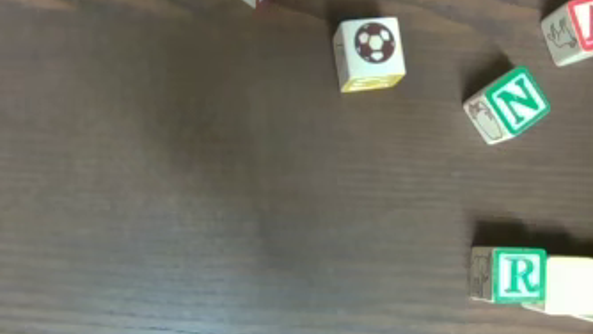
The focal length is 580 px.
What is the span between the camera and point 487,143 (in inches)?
12.87

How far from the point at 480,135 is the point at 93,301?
0.228 meters

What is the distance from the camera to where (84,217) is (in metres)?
0.304

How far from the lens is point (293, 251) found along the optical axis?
1.019 ft

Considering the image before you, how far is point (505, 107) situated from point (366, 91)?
7.6 cm

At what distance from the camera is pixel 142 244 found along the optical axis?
1.000 feet

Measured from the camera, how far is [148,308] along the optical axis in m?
0.302

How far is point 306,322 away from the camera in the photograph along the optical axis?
0.307 m

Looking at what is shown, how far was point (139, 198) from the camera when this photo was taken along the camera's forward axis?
307 mm

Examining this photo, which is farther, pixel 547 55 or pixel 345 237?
pixel 547 55

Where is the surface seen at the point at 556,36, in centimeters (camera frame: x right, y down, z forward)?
(15.1, -7.6, 32.7)

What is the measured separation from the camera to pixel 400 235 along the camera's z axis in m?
0.317

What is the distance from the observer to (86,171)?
12.08 inches

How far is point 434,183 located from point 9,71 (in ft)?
0.762

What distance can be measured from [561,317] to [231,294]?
0.189 metres

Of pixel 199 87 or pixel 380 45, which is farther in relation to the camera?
pixel 199 87

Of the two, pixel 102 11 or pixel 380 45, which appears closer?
pixel 380 45

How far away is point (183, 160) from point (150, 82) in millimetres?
45

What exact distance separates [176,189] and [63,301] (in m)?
0.080

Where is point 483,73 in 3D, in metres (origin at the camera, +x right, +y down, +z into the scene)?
(0.110, -0.054, 0.332)

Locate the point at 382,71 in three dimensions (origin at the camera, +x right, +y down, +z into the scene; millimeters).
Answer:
(44, -48, 294)
